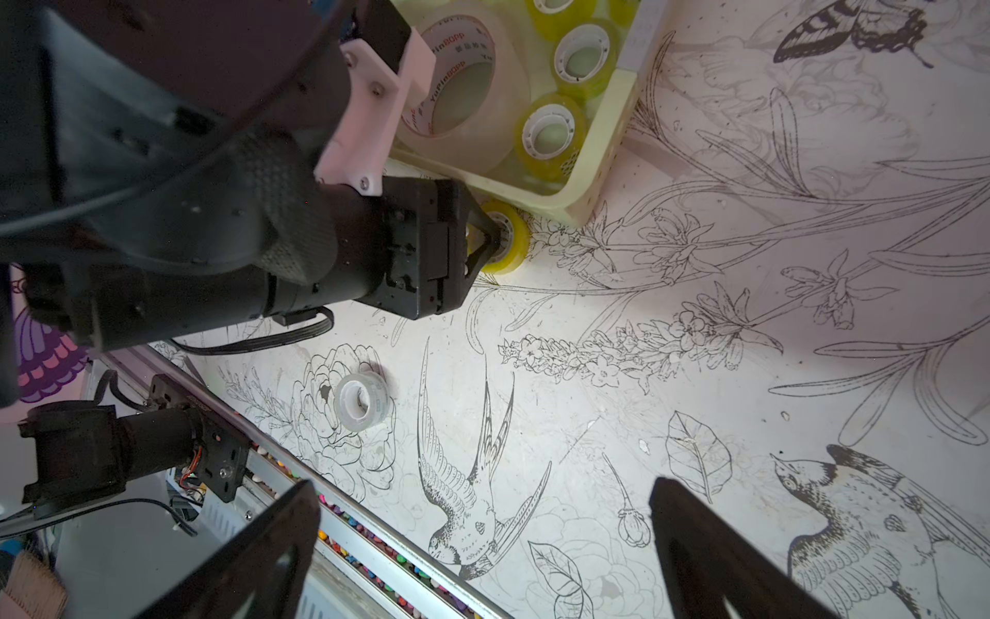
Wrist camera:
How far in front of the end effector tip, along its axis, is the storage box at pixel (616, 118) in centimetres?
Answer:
11.3 centimeters
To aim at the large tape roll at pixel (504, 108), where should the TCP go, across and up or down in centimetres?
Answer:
right: 1.1 centimeters, then up: 9.3 centimeters
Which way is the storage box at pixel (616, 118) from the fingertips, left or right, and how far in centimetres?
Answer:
right: 5.8 centimeters
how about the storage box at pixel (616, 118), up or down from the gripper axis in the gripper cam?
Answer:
up
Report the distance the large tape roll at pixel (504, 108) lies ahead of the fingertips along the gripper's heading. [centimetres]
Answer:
20.1 centimeters
